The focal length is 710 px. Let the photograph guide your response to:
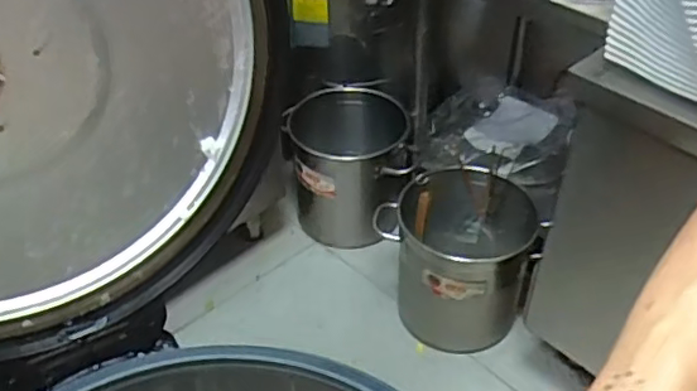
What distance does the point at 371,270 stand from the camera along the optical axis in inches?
73.98

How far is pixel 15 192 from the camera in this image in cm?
52.3

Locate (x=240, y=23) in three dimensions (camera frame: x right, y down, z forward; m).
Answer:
(-0.084, -0.134, 0.554)

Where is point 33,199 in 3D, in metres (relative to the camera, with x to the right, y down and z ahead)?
(-0.235, 0.003, 0.532)

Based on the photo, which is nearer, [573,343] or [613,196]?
[613,196]

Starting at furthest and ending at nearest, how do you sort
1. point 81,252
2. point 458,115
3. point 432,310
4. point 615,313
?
point 458,115, point 432,310, point 615,313, point 81,252

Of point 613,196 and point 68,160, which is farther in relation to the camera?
point 613,196

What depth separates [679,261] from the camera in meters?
0.364

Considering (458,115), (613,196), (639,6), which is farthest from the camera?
(458,115)

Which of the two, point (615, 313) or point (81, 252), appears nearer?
point (81, 252)

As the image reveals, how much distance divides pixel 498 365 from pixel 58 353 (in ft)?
4.001

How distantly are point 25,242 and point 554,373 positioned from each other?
4.319 ft

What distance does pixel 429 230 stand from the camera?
1744 millimetres

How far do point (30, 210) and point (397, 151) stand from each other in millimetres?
1341

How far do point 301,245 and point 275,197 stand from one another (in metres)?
0.146

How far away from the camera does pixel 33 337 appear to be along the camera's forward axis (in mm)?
571

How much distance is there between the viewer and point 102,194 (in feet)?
1.832

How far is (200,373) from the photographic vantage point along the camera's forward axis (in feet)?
1.935

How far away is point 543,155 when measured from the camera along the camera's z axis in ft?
6.170

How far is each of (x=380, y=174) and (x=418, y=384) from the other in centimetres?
51.8

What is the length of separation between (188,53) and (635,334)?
376 mm

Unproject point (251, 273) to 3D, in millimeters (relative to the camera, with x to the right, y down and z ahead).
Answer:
(-255, 205, 1883)

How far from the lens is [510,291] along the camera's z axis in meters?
1.578
